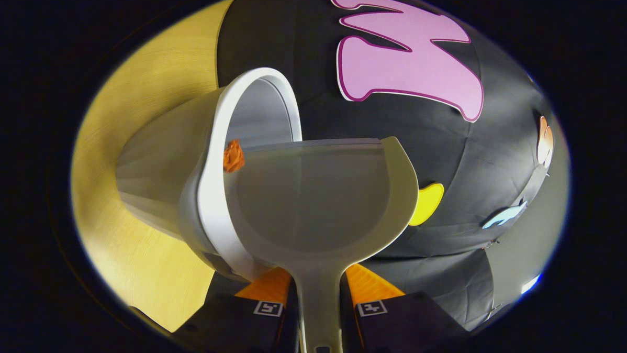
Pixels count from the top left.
<question>Given 90 mm, is point 351,149 nearer the camera than that? (yes/no)</question>
<answer>No</answer>
<question>How far is point 415,143 from where the picture was taken? No need to be exact. Tell me briefly.</question>
<answer>349 mm, roughly.</answer>
<question>Point 259,66 and point 269,175: which is further from the camera? Answer in a sentence.</question>
<answer>It's point 259,66.</answer>
